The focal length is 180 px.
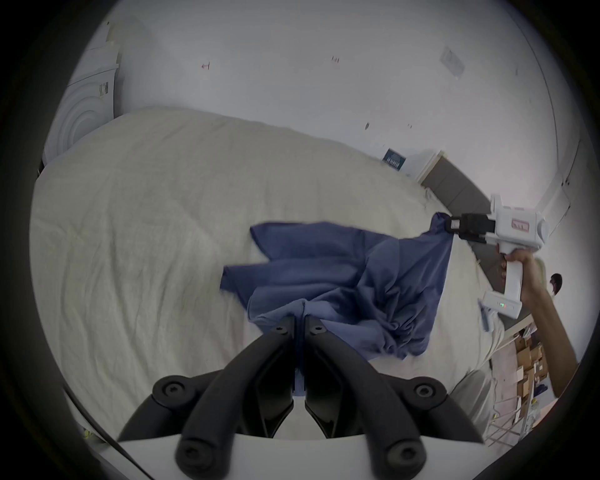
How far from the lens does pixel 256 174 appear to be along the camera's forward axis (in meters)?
0.411

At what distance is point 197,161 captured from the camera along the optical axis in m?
0.367

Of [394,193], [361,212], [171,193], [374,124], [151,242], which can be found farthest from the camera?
[374,124]

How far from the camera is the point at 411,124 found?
831 mm

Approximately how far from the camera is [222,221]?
28.8cm

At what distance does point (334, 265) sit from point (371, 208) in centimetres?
29.6

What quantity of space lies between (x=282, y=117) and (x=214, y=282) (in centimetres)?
93.7

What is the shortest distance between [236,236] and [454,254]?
2.656ft

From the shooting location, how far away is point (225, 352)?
174 mm

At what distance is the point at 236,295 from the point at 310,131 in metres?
0.971

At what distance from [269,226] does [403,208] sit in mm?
565

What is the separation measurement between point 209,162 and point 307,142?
20.03 inches

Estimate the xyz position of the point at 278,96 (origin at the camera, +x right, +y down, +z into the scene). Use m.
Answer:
(-0.113, -0.752, 0.718)

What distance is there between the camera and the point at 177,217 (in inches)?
10.11

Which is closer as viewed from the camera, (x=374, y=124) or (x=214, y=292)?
(x=214, y=292)

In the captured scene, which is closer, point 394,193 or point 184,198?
point 184,198

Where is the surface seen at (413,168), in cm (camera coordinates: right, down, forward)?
(84.8, -53.8, 107.8)

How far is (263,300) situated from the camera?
0.725ft

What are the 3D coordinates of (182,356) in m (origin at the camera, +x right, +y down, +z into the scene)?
(-0.138, 0.136, 0.148)

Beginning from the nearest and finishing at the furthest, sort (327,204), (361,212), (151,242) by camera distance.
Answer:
(151,242) < (327,204) < (361,212)

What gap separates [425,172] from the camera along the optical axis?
3.351ft

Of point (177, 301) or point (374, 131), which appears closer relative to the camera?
point (177, 301)

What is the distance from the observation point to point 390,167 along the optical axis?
107.7 centimetres
